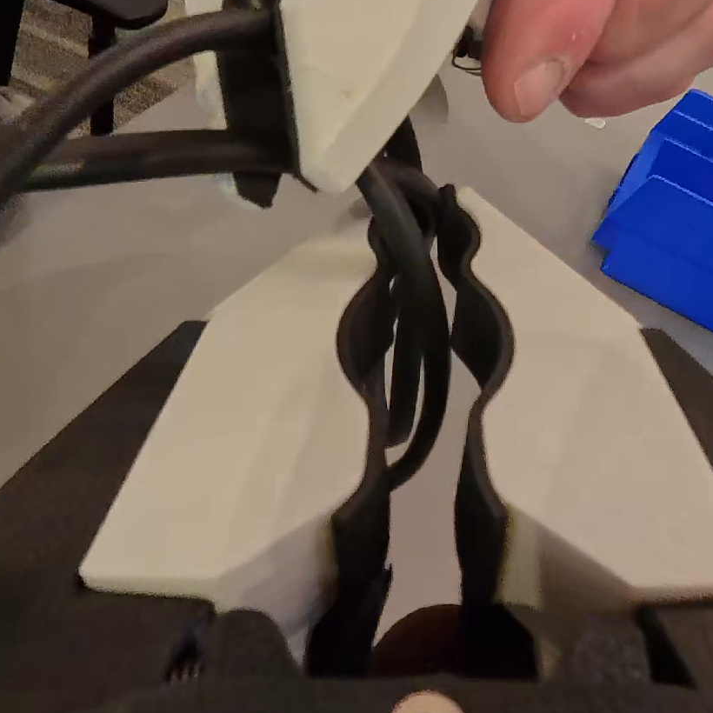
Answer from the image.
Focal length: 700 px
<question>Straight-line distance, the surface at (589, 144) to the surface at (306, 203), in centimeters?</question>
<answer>~35.4 cm.</answer>
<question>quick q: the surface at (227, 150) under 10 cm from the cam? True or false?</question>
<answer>True.</answer>
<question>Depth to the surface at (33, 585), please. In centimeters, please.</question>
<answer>~7.0 cm.</answer>
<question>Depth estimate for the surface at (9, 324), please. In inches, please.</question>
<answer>~15.4 in.</answer>
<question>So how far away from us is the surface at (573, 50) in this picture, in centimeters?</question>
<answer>~10.6 cm.</answer>
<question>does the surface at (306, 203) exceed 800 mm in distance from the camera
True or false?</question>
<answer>False.</answer>
